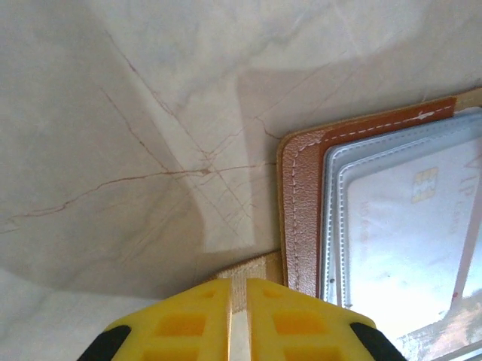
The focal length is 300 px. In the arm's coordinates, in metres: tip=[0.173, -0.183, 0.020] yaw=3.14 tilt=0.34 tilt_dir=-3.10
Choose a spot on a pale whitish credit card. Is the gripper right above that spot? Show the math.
Pale whitish credit card: at (409, 210)
Spot straight below the gripper: (232, 279)
Error right in the picture ≈ 0.061 m
Error up in the picture ≈ 0.020 m
Picture right, in the arm's axes = (cos(yaw), sin(yaw)) = (cos(3.14), sin(3.14)) = (-1.000, 0.002)
Picture up, in the arm's axes = (-sin(yaw), cos(yaw)) = (-0.002, -1.000)
Move = error right · picture right + error up · picture up = 0.061 · (-1.000, 0.002) + 0.020 · (-0.002, -1.000) = (-0.061, -0.020) m
Goal = tip + move = (0.173, -0.183) + (-0.061, -0.020) = (0.112, -0.203) m
Distance to move = √((-0.061)² + (-0.020)²) = 0.064 m
Lined up (within 0.02 m)? 0.064 ≥ 0.02, so no
